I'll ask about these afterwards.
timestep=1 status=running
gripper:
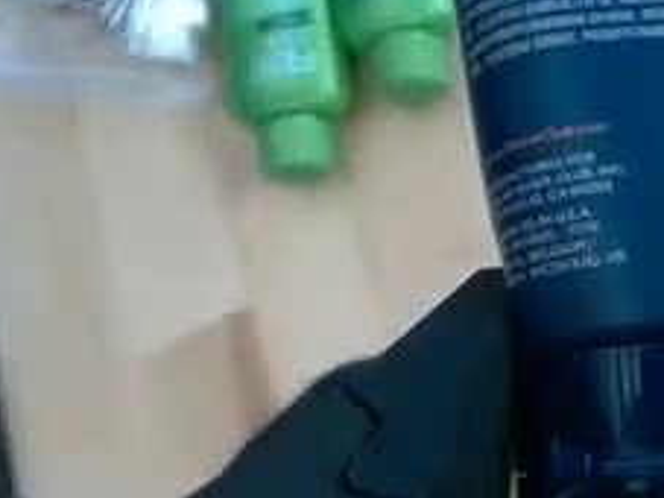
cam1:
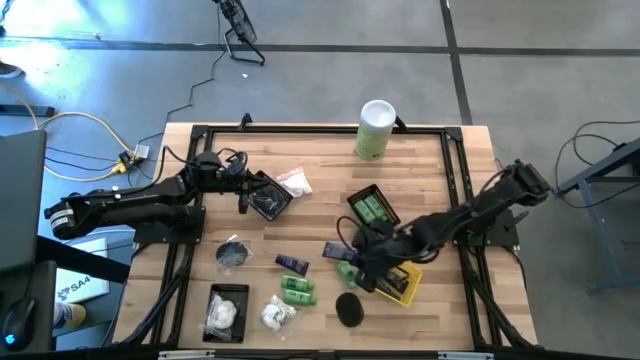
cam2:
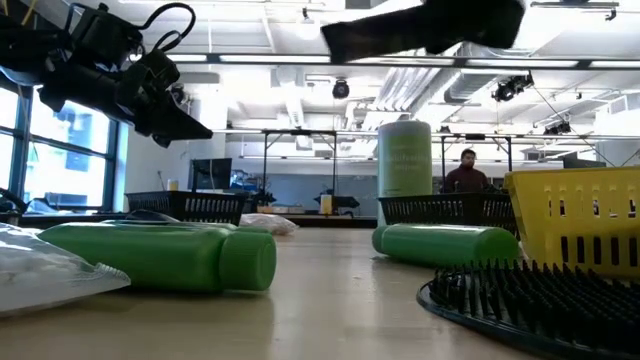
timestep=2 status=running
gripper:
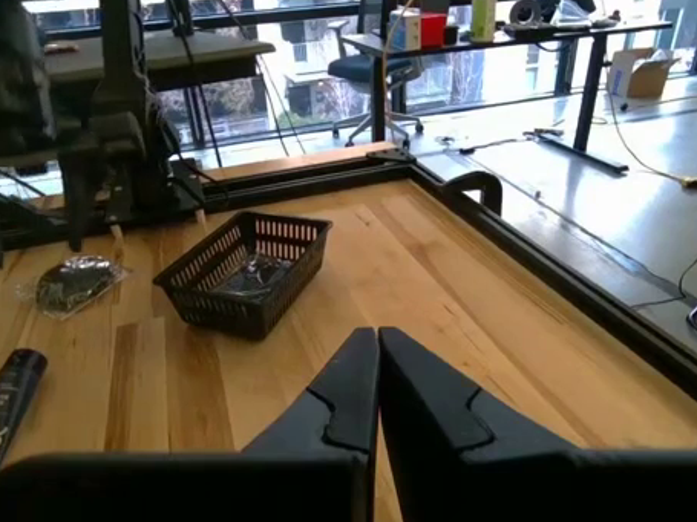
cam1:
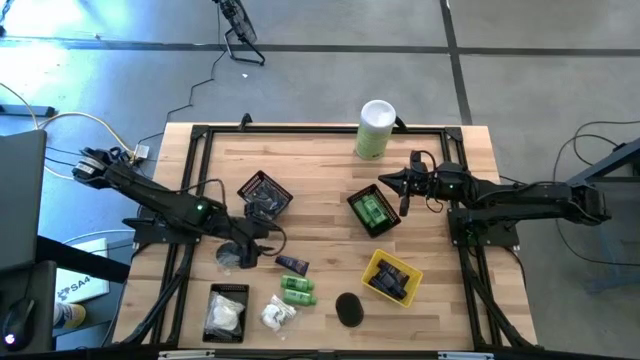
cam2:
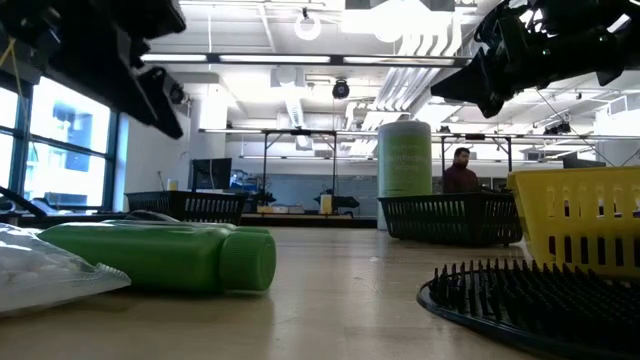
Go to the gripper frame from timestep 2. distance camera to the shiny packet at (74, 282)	51.7 centimetres
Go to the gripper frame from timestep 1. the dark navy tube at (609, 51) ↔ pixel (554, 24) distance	0.6 centimetres
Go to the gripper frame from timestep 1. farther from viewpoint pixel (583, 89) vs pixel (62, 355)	Pixel (62, 355)
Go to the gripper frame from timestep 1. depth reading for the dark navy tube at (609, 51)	8.8 centimetres
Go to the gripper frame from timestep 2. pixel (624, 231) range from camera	227.2 centimetres
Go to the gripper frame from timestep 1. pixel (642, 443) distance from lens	8.3 centimetres
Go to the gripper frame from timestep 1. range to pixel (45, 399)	34.6 centimetres
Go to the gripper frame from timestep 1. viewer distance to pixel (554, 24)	9.1 centimetres
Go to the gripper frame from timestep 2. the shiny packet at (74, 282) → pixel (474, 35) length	225.9 centimetres
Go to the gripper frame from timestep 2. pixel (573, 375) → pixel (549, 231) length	207.7 centimetres
